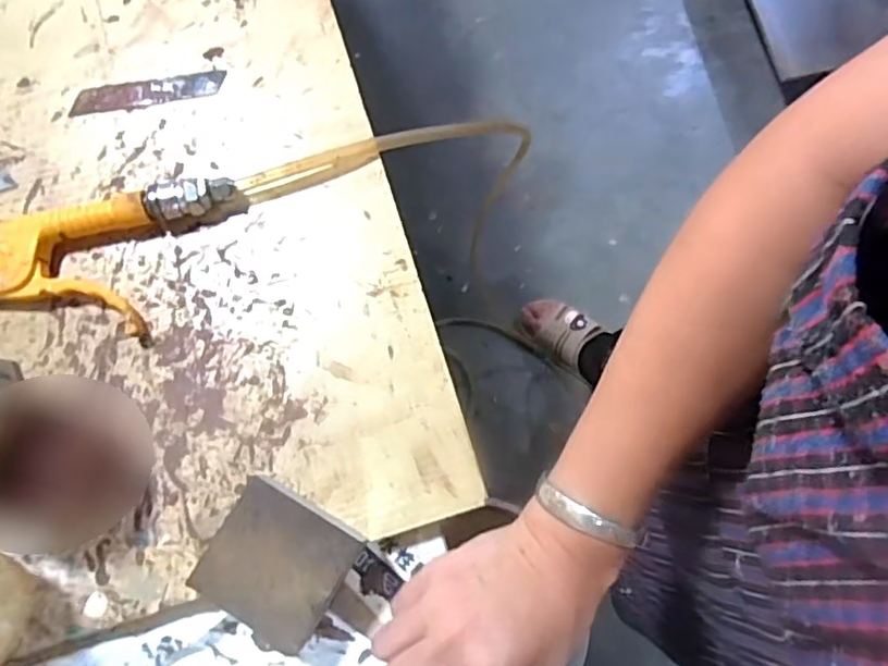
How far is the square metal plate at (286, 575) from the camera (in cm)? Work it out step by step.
Edge pixels: (334, 518), (259, 641)
Physical span ≈ 7.8 cm
Apparent span = sqrt((334 - 259)^2 + (641 - 518)^2) = 144 px
Focal length ≈ 650 px
Depth = focal length * physical span / apparent span = 650 * 7.8 / 144 = 35.2 cm
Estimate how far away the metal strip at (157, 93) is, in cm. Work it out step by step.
Edge pixels: (72, 104), (223, 83)
Physical span ≈ 10.0 cm
Apparent span = sqrt((223 - 72)^2 + (104 - 83)^2) = 152 px
Depth = focal length * physical span / apparent span = 650 * 10.0 / 152 = 42.8 cm
